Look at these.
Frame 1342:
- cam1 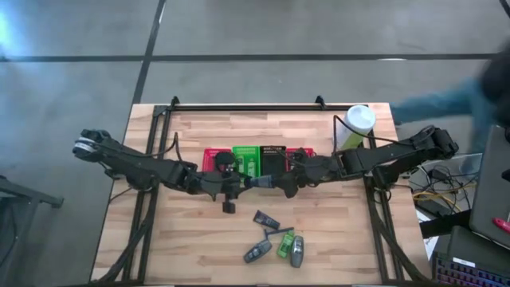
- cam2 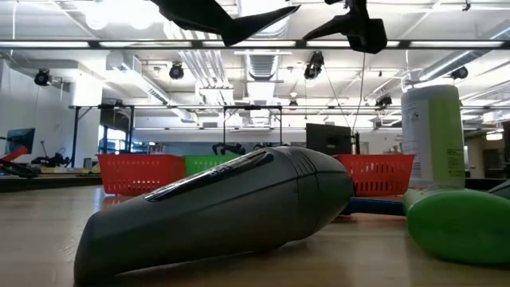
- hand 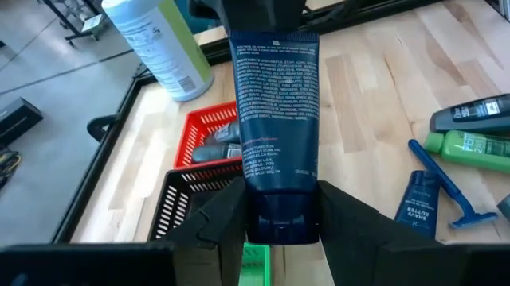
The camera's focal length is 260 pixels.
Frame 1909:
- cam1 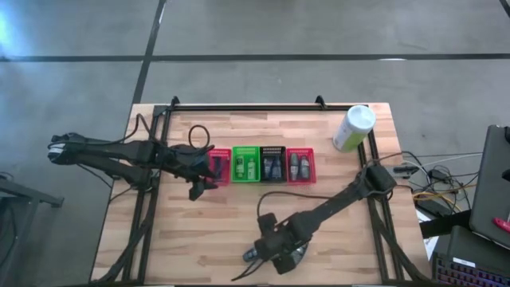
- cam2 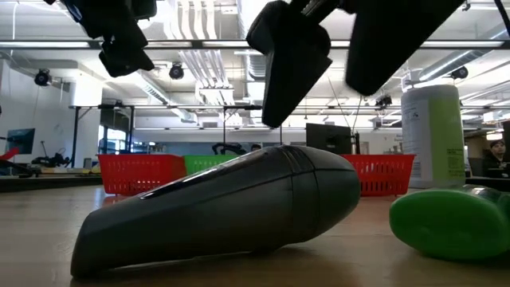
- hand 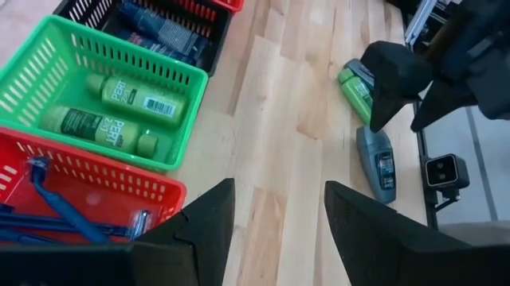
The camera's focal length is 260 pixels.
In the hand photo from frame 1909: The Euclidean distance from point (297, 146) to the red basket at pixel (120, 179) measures 218 mm.
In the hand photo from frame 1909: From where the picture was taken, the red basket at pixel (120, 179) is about 226 mm away.
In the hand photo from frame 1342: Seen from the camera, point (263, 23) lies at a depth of 172 mm.
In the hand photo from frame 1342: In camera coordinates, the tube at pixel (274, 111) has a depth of 108 mm.
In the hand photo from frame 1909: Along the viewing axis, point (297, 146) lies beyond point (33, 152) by 140 mm.
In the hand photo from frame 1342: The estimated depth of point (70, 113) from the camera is 2698 mm.
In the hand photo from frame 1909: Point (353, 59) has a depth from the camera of 444 mm.
